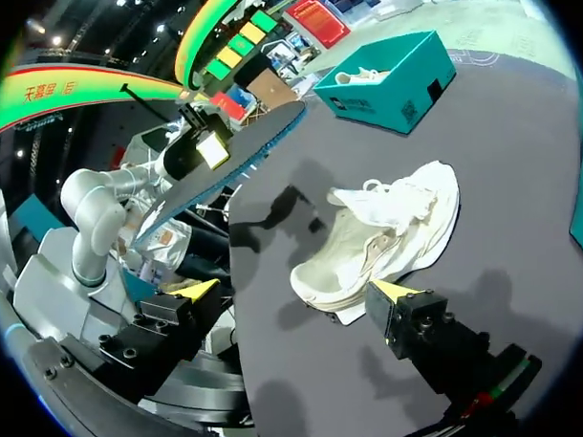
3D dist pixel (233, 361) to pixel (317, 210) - 74.4 centimeters
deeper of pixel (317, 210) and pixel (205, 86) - Pixel (205, 86)
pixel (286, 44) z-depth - 496.1 centimeters
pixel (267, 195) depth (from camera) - 72.6 centimeters
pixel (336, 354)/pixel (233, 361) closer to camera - Pixel (336, 354)
